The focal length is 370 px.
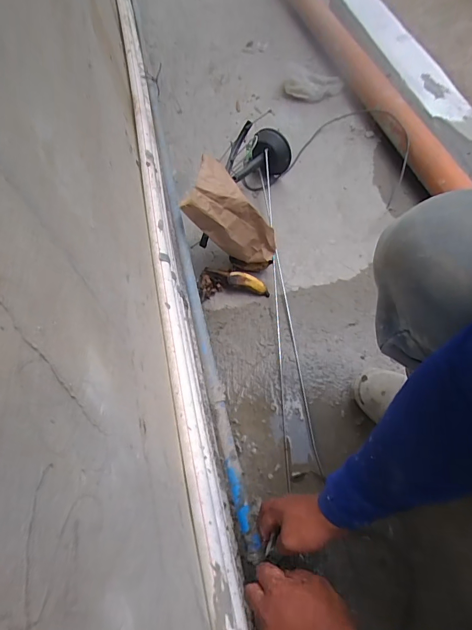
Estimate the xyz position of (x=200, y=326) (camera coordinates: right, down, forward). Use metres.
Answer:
(-0.063, 0.020, 0.646)

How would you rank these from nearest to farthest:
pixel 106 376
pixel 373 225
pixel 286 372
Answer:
pixel 106 376
pixel 286 372
pixel 373 225

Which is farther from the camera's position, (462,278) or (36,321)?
(462,278)

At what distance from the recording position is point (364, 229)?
0.923m

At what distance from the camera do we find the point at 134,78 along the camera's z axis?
765mm

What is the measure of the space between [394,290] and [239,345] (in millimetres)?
417

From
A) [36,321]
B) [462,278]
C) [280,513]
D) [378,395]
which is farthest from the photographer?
[378,395]

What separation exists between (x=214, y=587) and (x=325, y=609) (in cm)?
13.4

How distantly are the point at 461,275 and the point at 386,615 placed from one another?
1.804 feet

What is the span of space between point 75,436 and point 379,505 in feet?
1.260

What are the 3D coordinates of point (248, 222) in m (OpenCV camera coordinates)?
(0.025, -0.188, 0.744)

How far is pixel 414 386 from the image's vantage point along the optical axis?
0.376 meters

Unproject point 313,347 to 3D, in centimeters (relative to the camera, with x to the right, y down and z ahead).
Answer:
(16.3, 6.8, 77.4)

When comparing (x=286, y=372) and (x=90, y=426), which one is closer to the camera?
(x=90, y=426)

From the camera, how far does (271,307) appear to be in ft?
2.685

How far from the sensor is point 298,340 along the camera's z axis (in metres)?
0.781

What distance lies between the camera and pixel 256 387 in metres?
0.741

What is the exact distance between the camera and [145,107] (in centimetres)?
76.3

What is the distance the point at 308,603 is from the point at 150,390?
1.008ft

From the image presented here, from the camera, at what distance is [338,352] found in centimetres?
76.7

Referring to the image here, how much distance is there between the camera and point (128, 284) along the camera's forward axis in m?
0.373

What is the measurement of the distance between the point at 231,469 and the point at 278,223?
1.962 feet

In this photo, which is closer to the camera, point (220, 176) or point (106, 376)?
point (106, 376)
